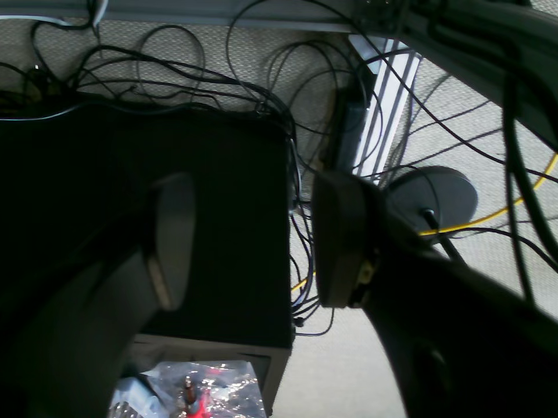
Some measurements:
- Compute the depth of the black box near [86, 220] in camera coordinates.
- Looks like 33.7 cm.
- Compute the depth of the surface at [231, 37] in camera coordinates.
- Looks like 55.3 cm.
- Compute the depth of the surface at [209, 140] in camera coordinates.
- Looks like 52.8 cm.
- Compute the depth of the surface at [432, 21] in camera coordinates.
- Looks like 32.0 cm.
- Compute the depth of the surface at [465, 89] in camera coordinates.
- Looks like 62.0 cm.
